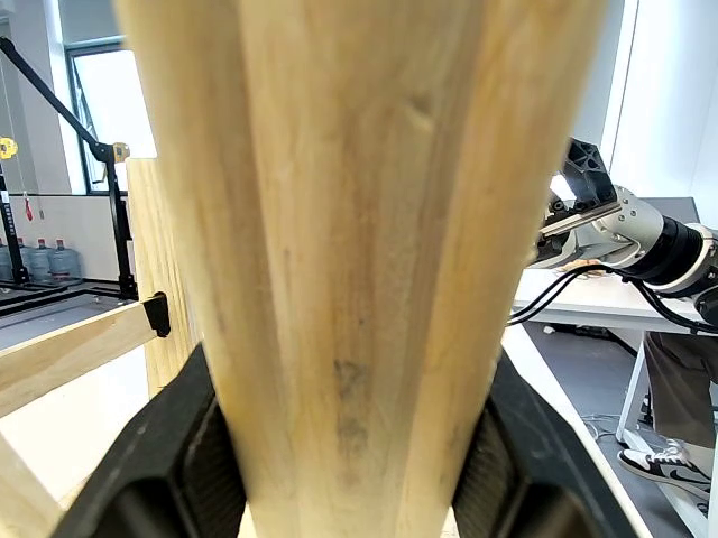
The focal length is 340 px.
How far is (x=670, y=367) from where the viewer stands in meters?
1.023

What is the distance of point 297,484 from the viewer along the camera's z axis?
65 millimetres

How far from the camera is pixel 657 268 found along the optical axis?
299 millimetres

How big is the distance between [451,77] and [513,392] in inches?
2.07

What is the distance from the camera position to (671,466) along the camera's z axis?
1.067 m

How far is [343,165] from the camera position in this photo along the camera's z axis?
0.039 metres

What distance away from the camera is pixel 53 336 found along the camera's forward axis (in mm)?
169

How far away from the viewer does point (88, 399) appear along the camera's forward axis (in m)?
0.359

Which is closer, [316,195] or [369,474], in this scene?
[316,195]

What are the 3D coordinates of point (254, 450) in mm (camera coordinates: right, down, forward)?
(-19, 28, 62)

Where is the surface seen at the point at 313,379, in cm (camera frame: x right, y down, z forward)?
(-0.7, 1.4, 5.4)

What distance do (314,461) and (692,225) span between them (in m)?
0.392

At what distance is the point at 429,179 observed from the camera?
40 millimetres

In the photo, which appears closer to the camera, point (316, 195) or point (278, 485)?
point (316, 195)

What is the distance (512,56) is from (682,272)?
1.230ft

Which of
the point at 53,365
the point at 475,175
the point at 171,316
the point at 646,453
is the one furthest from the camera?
the point at 646,453

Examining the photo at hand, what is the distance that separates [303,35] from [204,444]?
59mm

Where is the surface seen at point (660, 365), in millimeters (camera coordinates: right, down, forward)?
(915, 219, 1034)

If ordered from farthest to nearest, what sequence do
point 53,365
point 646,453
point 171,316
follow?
point 646,453 > point 171,316 > point 53,365

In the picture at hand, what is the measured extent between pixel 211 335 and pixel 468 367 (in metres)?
0.040

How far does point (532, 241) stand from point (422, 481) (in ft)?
0.156

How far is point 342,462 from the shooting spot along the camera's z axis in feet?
0.201

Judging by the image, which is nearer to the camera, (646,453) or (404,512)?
(404,512)
